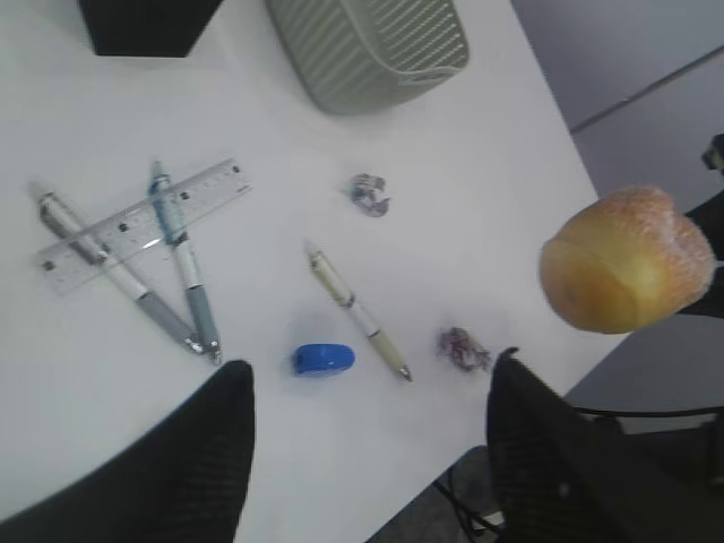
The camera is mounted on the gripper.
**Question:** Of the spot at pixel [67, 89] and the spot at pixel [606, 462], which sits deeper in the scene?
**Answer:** the spot at pixel [67, 89]

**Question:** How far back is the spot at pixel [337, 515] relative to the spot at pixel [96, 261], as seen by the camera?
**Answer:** 56 mm

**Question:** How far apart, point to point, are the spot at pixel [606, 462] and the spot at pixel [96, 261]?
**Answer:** 336 mm

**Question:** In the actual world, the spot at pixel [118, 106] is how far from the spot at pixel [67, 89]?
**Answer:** 33 mm

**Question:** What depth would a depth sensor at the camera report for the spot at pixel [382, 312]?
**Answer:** 490 mm

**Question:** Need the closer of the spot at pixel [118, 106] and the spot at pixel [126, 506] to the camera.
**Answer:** the spot at pixel [126, 506]

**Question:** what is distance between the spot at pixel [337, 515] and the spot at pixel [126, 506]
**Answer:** 372 mm

